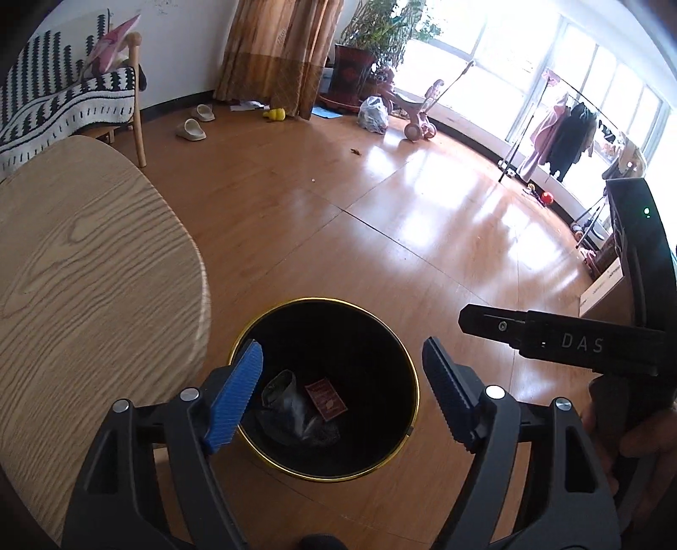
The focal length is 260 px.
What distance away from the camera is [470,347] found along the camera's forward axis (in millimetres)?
704

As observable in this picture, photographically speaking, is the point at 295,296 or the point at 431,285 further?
the point at 431,285

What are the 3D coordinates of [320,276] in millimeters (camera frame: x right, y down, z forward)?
(-53, 4, 731)

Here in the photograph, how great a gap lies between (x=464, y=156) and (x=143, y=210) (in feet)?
8.523

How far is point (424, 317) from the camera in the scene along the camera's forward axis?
73.2cm

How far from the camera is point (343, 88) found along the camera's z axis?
175.8 cm

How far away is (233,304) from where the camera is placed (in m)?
0.603

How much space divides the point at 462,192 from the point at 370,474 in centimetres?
155.3

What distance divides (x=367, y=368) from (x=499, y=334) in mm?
328

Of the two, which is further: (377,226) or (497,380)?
(377,226)

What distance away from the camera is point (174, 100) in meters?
1.296

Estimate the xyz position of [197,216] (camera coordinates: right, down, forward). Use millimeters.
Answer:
(-468, -190, 754)

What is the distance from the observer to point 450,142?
89.76 inches

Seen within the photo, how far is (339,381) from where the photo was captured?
1.621 feet

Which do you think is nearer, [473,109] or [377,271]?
[377,271]

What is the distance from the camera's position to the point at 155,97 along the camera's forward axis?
114.3cm

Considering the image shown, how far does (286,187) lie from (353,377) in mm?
765

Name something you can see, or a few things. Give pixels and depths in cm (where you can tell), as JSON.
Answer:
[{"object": "rounded light-wood worktop", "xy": [84, 270]}, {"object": "glossy wooden floor", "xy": [422, 220], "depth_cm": 107.5}, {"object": "round trash bin", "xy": [393, 338], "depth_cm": 35.7}, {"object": "flat red cigarette pack", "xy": [326, 398], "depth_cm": 46.4}, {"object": "crumpled grey wrapper", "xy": [281, 388], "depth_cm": 45.0}]
